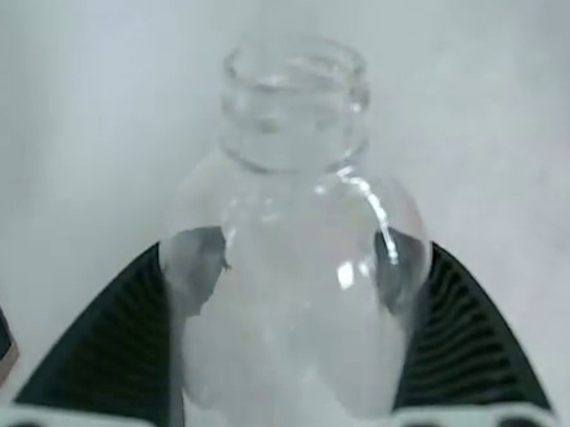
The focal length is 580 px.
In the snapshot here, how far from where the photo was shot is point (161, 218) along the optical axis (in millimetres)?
175

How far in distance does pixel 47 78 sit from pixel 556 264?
6.52 inches

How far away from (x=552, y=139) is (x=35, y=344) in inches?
6.49

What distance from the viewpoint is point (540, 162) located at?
180 mm

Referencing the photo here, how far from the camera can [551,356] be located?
0.552ft

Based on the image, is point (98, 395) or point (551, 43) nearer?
point (98, 395)

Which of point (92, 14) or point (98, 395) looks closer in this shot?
point (98, 395)

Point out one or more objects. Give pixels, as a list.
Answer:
- open bottle [294, 165]

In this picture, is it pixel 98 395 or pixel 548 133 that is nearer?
pixel 98 395

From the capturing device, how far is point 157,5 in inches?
7.47

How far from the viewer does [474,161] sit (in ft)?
0.589

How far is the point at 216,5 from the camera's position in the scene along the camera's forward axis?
190 millimetres

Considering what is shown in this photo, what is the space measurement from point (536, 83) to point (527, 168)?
0.096 ft

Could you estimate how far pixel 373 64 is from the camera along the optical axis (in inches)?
7.33

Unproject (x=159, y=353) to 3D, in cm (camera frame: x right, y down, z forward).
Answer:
(-2.1, 2.3, 9.9)

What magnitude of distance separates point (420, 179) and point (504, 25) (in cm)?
6.2

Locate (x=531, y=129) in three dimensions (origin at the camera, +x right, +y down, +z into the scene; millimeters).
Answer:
(78, -27, 182)

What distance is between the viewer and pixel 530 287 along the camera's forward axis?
0.172 m
